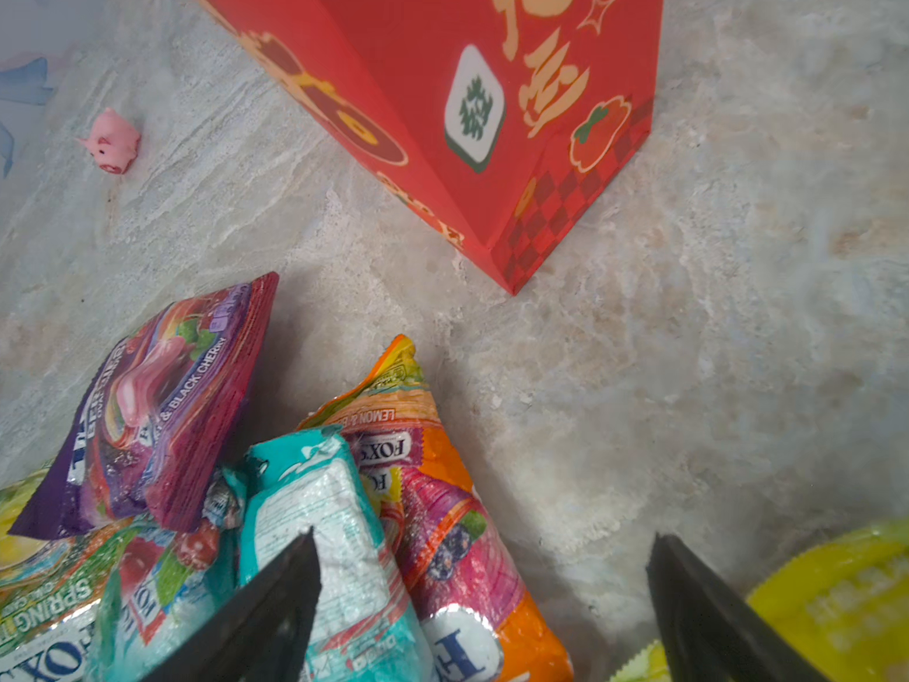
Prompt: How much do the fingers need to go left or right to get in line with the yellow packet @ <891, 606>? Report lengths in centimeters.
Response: right by 13.5 centimeters

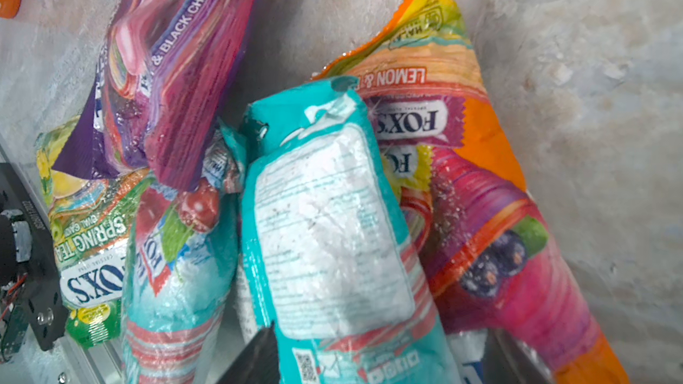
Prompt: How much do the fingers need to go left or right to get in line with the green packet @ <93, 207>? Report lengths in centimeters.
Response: left by 18.7 centimeters

